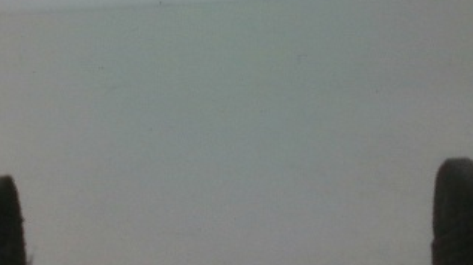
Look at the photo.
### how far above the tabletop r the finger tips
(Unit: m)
0.176

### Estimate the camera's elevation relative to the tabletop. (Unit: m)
0.254

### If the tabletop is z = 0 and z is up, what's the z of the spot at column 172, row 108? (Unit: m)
0.000

